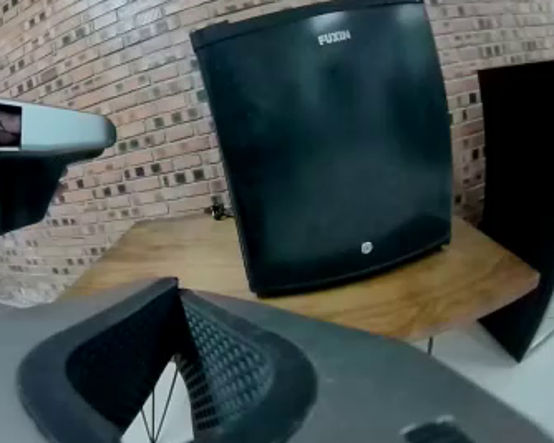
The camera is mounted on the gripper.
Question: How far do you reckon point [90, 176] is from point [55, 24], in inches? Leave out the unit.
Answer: 29.8

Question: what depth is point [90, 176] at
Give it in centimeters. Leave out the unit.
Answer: 89.7

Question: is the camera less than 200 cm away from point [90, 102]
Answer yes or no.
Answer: yes

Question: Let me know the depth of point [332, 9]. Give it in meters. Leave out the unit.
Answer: 0.312

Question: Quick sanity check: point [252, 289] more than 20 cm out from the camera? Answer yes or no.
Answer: yes

